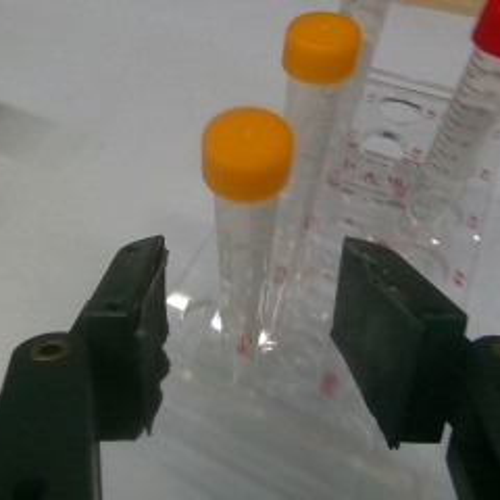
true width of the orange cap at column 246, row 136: 2 cm
